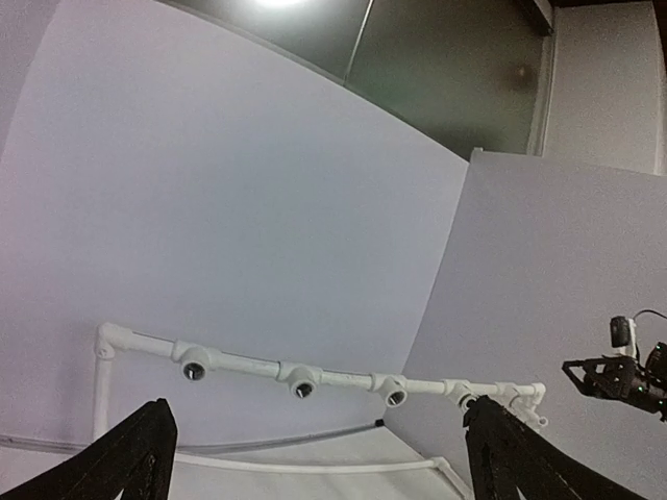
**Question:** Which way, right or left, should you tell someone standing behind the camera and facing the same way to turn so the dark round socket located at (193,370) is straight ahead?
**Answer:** left

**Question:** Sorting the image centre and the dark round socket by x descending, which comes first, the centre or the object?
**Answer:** the centre

